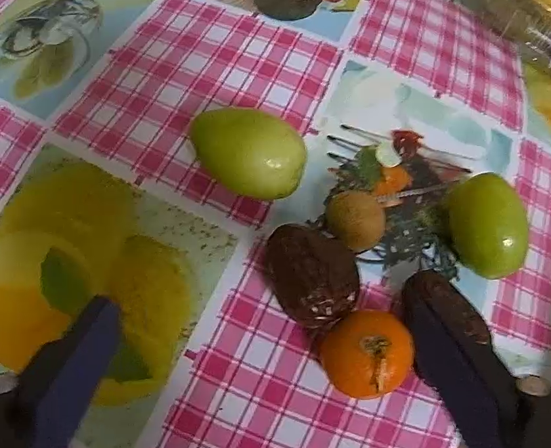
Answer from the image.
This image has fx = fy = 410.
[INFO] 3D distance between the surface at <495, 22> and the surface at <119, 89> (cm): 27.7
[INFO] depth at the surface at <507, 16> (cm): 23.6
[INFO] the surface at <161, 265> camera range (cm): 17.1
[INFO] camera-to-surface at <146, 66> distance (cm): 20.8
